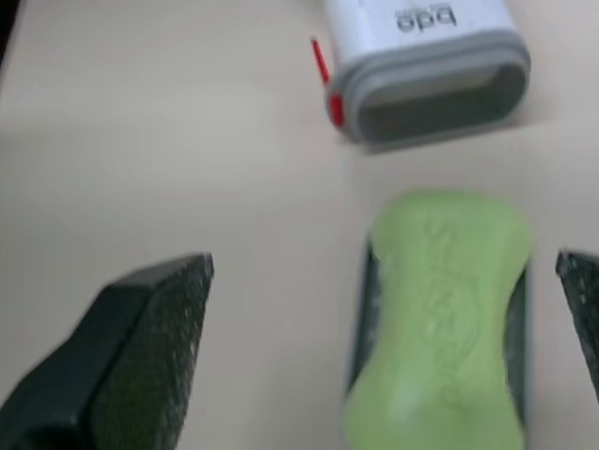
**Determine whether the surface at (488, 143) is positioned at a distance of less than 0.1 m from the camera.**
no

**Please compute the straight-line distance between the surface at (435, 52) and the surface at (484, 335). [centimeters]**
10.2 cm

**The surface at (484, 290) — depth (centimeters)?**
14.9 cm

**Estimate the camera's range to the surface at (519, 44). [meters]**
0.184 m

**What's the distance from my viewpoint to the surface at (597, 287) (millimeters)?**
85 mm

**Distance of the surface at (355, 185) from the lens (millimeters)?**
206 mm

